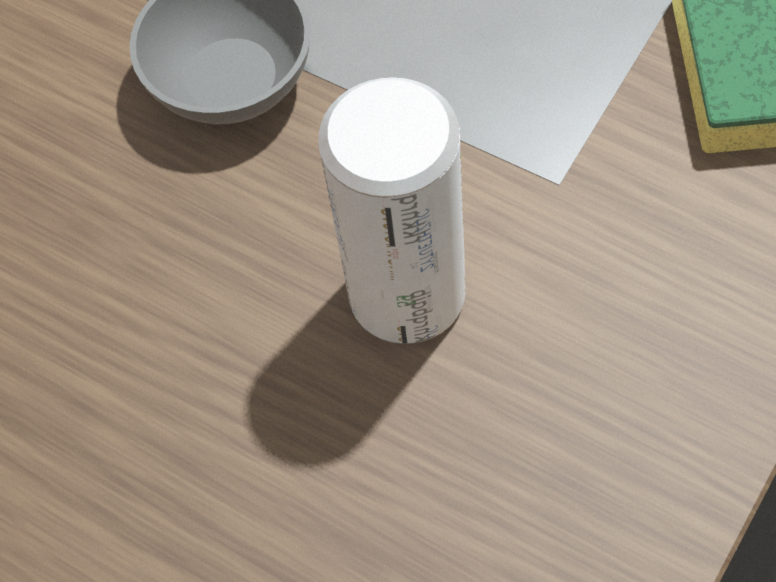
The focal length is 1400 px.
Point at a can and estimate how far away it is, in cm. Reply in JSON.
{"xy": [397, 206], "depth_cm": 51.9}
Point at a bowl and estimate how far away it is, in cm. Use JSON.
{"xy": [220, 55], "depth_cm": 70.4}
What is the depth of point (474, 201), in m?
0.66
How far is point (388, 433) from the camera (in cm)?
60.9
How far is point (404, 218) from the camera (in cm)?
52.7
